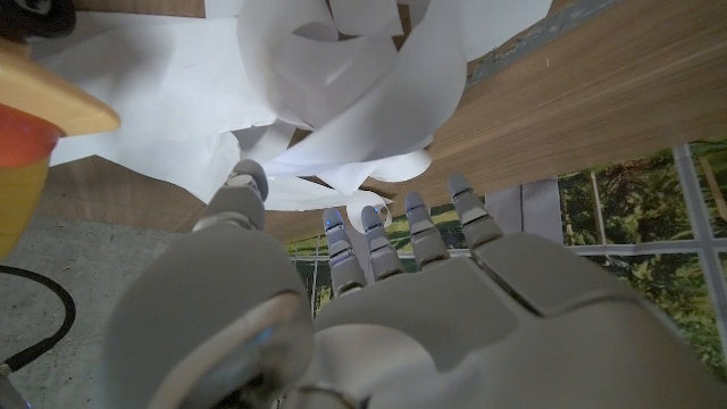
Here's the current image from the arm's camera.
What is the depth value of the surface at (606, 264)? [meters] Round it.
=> 0.31
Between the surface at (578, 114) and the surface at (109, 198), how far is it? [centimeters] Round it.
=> 73
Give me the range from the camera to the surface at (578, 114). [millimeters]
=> 241
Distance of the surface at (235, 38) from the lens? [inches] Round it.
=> 7
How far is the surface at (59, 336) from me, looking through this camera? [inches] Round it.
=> 23
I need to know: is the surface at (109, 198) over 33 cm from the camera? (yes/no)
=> yes
